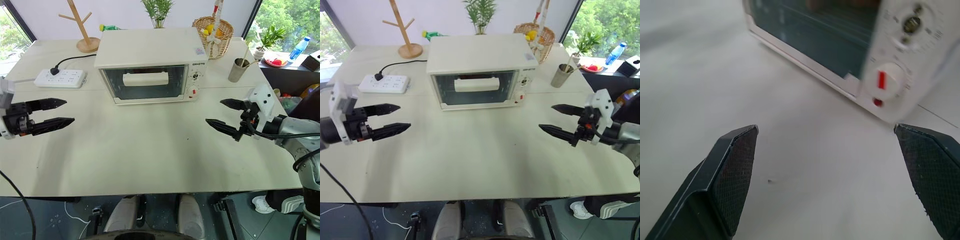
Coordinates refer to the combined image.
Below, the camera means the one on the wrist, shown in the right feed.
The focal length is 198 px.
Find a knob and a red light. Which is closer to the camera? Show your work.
Knob: at (881, 80), depth ≈ 20.2 cm
Red light: at (877, 102), depth ≈ 23.3 cm
Depths: 20.2 < 23.3
Answer: knob
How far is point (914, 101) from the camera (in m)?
0.214
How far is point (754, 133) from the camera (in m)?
0.100
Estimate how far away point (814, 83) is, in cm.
32.3
